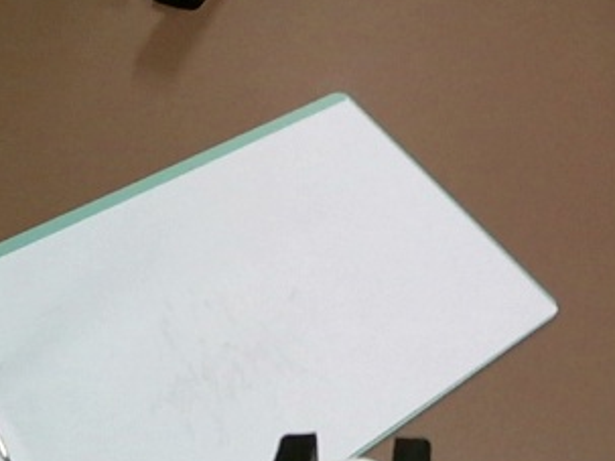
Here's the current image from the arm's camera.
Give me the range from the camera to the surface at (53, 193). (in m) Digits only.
0.499
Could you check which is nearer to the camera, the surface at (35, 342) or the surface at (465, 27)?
surface at (35, 342)
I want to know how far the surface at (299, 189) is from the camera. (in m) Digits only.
0.498
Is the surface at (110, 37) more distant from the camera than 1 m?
nope
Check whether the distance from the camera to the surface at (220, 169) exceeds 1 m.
nope
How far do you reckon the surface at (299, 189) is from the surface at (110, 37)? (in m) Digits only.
0.203
